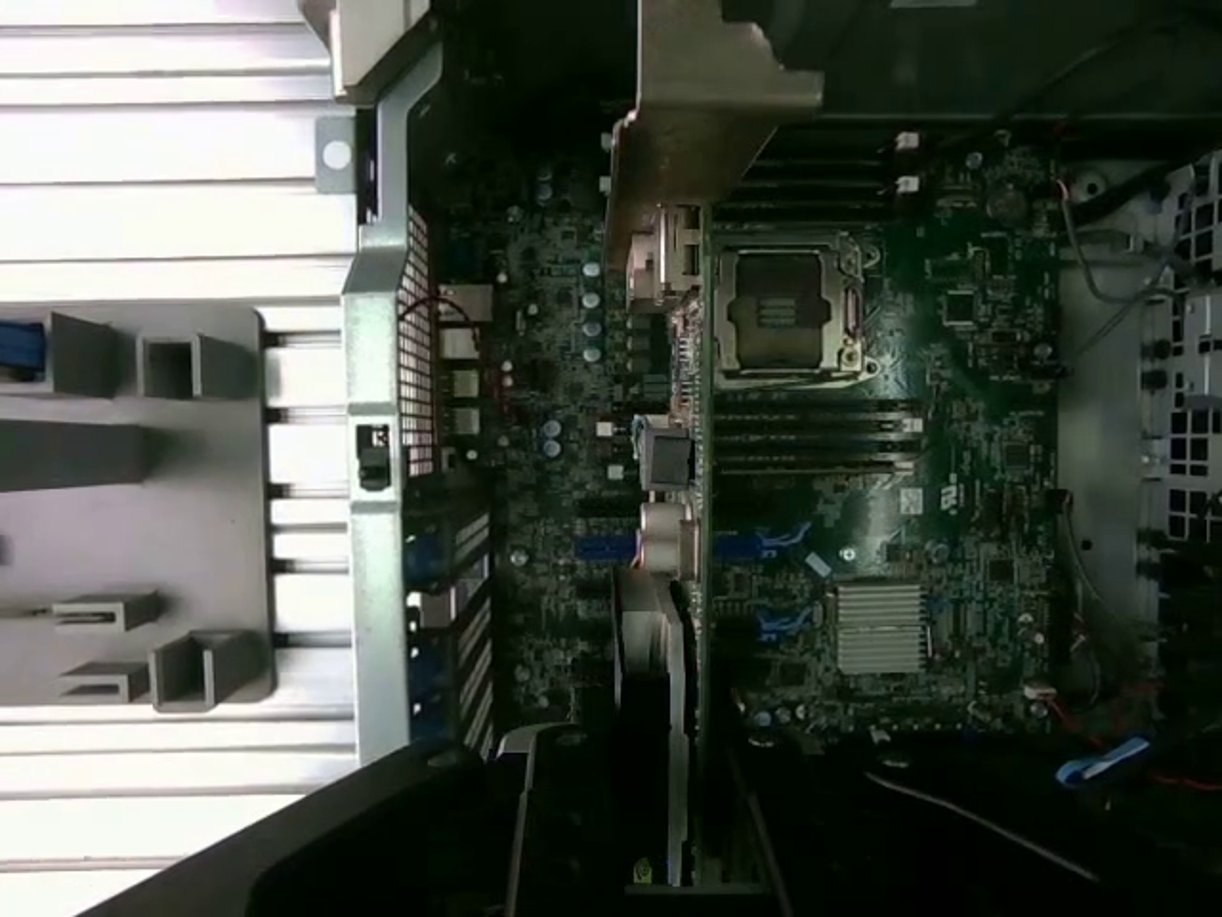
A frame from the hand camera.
viewer distance to the processor socket ... 0.371 metres
viewer distance to the motherboard ... 0.378 metres
viewer distance to the small silver heatsink ... 0.376 metres
